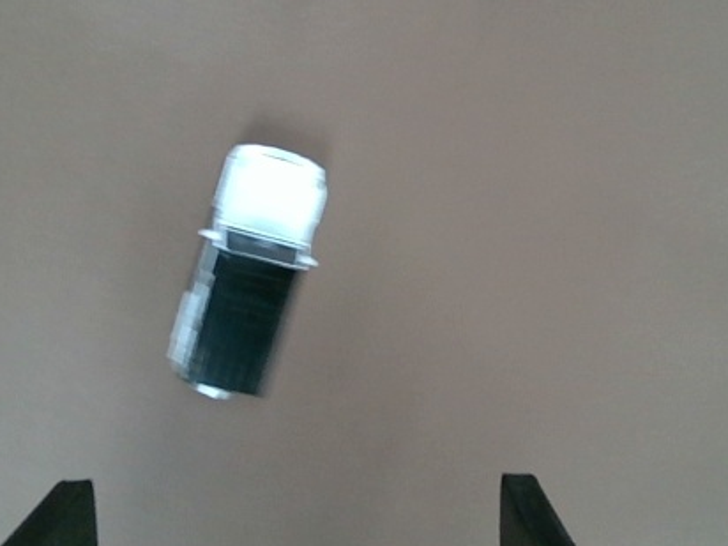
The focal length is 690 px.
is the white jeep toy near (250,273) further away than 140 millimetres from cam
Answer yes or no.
yes
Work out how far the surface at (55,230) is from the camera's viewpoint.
350 millimetres
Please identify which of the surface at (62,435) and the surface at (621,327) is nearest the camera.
the surface at (62,435)
